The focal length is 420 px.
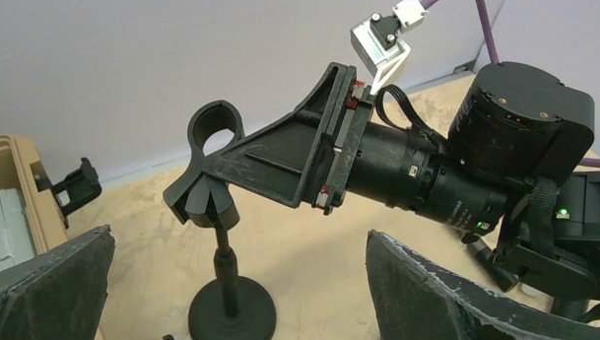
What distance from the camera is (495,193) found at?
0.291m

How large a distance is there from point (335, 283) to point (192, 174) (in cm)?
32.7

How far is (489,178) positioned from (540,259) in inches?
2.29

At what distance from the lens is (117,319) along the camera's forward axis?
515mm

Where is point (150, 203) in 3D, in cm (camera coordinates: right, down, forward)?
(-23.5, 5.2, 64.3)

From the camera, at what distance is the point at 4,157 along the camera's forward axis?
47.8 cm

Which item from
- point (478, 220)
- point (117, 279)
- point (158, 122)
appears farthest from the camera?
point (158, 122)

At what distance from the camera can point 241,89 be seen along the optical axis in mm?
697

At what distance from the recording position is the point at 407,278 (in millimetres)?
109

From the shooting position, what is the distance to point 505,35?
0.895m

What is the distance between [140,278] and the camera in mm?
556

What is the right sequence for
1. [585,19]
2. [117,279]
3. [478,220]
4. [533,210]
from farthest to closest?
[585,19], [117,279], [478,220], [533,210]

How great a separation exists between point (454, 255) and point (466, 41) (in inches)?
19.81

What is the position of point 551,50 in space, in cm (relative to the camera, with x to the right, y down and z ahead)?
(46.3, -22.1, 82.1)

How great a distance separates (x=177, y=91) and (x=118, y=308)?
325mm

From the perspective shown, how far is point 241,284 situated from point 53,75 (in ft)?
1.211

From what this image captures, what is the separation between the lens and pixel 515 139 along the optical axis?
25.4 centimetres

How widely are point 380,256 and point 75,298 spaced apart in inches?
3.48

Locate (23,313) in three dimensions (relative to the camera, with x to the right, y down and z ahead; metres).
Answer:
(-0.059, 0.031, 0.084)

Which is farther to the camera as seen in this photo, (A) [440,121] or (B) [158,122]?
(A) [440,121]

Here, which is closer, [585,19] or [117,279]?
[117,279]

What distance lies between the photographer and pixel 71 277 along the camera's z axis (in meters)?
0.107

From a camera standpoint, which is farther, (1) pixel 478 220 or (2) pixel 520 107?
(1) pixel 478 220
